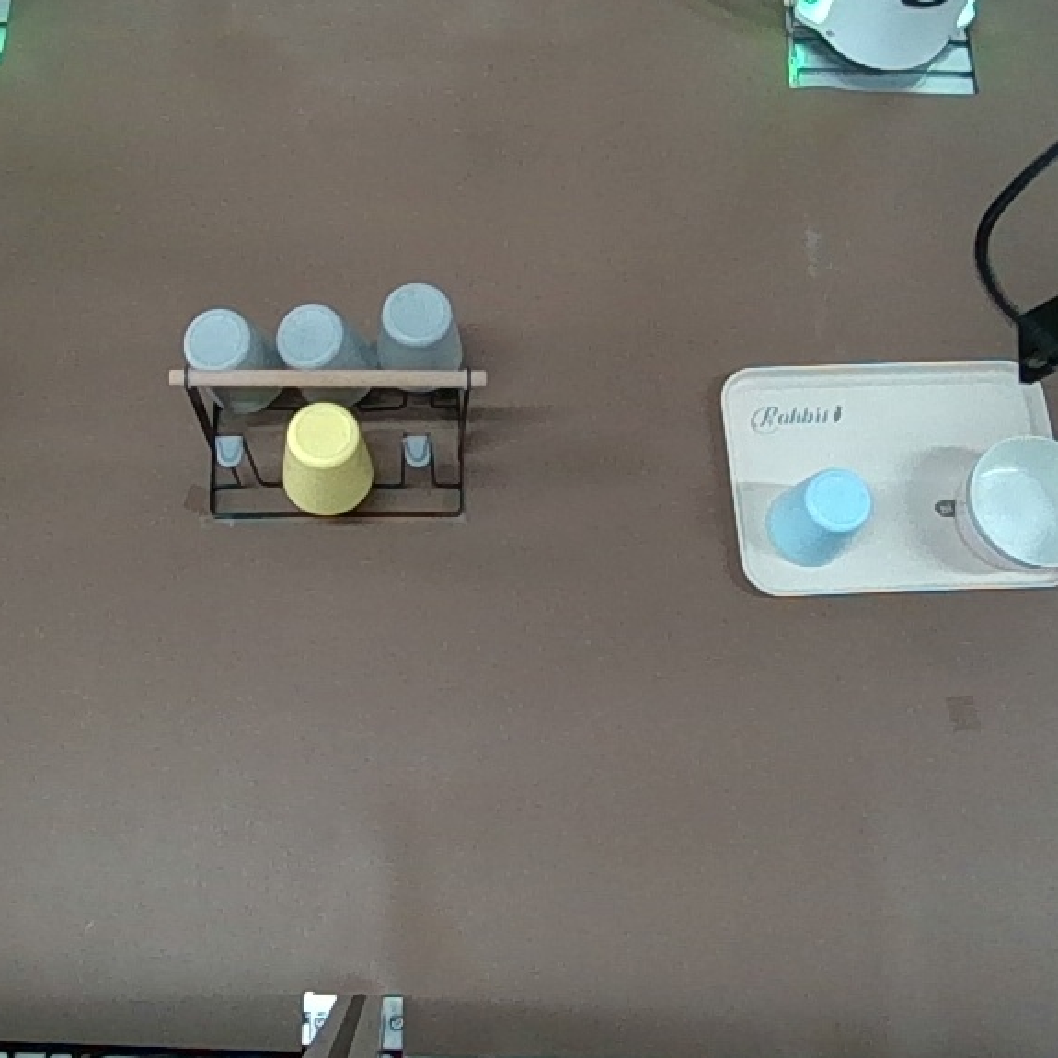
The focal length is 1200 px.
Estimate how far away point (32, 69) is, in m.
1.264
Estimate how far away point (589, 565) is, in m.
1.094
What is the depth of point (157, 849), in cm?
101.2
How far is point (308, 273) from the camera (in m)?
1.190
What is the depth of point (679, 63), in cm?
127.0
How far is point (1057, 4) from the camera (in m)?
1.288
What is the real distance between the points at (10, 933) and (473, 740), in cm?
41.8
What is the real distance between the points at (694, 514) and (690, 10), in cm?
56.7
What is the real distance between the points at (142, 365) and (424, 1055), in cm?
65.7
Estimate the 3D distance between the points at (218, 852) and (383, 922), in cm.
15.0
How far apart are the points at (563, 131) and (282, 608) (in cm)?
57.4
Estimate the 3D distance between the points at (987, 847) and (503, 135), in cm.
79.9
